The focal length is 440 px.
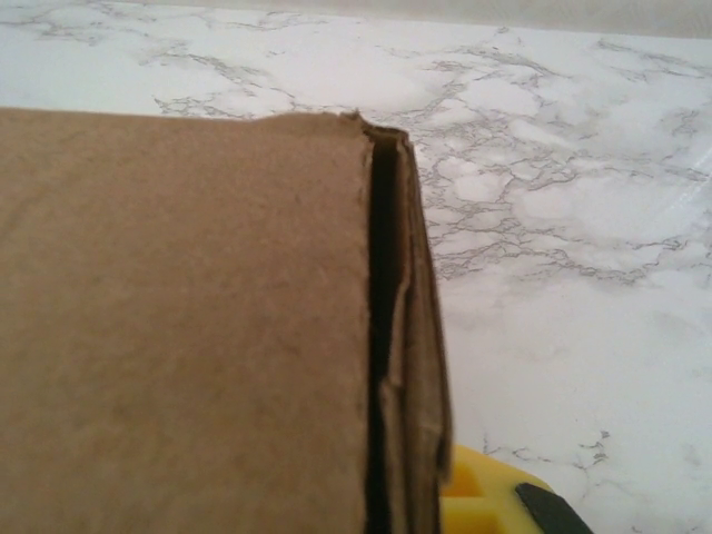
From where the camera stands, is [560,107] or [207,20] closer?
[560,107]

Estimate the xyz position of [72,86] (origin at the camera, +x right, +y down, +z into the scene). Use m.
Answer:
(-0.197, -0.129, 0.302)

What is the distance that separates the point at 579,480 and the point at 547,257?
4.48 inches

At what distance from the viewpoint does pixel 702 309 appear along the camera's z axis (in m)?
0.229

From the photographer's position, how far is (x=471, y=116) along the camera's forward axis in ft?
1.008

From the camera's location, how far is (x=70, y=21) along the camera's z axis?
34.6 centimetres

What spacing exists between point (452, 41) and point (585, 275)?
234 millimetres

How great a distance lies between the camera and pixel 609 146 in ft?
0.977

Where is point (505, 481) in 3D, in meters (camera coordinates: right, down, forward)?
(0.023, 0.032, 0.066)

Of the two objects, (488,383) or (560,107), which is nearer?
(488,383)

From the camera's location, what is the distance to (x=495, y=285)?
230 mm

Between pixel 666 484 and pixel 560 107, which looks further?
pixel 560 107

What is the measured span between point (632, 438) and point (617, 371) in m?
0.031

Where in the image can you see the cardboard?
[178,312]

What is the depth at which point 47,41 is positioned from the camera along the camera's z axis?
0.330m

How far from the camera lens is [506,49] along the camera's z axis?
1.178 ft

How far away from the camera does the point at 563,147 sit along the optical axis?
11.59 inches

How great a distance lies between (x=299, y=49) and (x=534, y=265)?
0.245m
